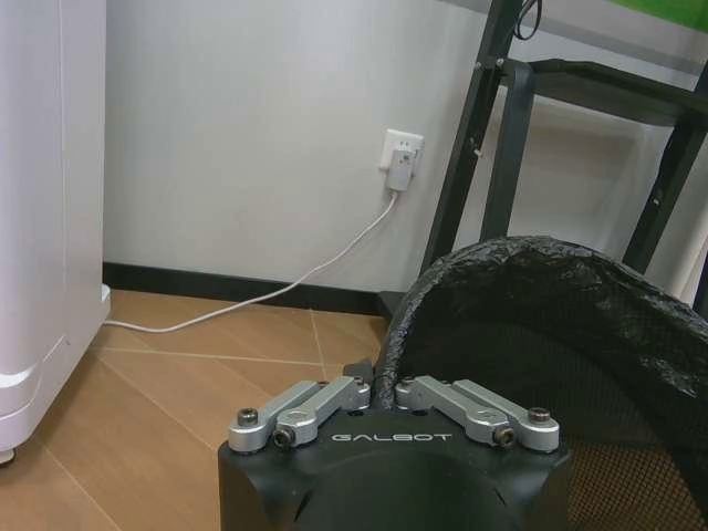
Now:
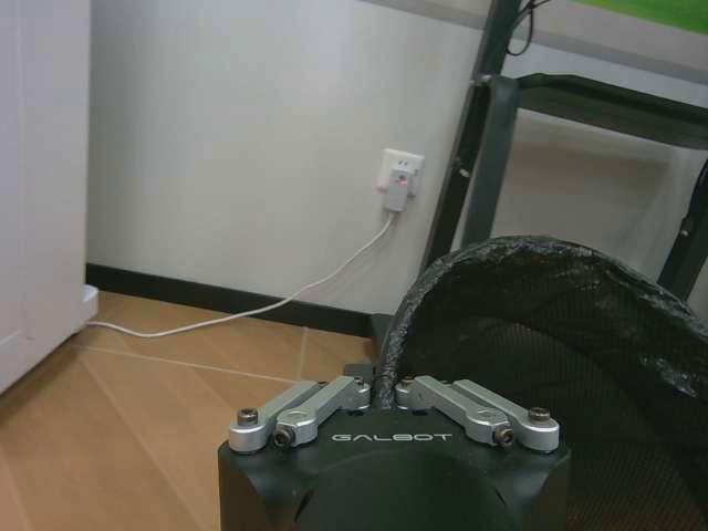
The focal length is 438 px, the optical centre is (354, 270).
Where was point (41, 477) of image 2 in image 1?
[114, 483]
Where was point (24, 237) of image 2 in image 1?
[65, 237]
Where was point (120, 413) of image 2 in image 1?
[165, 412]
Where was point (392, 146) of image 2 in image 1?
[392, 127]
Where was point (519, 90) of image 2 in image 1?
[533, 74]
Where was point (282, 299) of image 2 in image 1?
[290, 283]
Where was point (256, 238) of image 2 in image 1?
[259, 224]
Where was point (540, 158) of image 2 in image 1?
[528, 136]
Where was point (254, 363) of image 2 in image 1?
[276, 349]
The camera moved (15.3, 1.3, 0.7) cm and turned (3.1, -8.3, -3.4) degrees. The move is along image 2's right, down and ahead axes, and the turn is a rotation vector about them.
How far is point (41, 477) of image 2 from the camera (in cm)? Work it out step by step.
Match in image 1: (114, 483)
Lens distortion: small
Without the rotation = (114, 483) rotated by (-3.1, 8.3, 3.4) degrees = (174, 485)
Shift in x = 174 − 41 = 133 px
Pixels from centre = 174 − 354 = -180 px
Depth = (focal length × move right − pixels from centre × move ahead) / shift = (438 × 15.3 − (-180) × 0.7) / 133 = (6701.4 − (-126)) / 133 = 6827.4 / 133 = 51.3 cm
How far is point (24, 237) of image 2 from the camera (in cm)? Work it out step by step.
Match in image 1: (65, 237)
Lens distortion: small
Without the rotation = (65, 237) rotated by (-3.1, 8.3, 3.4) degrees = (151, 249)
Shift in x = 151 − 24 = 127 px
Pixels from centre = 151 − 354 = -203 px
Depth = (focal length × move right − pixels from centre × move ahead) / shift = (438 × 15.3 − (-203) × 0.7) / 127 = (6701.4 − (-142.1)) / 127 = 6843.5 / 127 = 53.9 cm
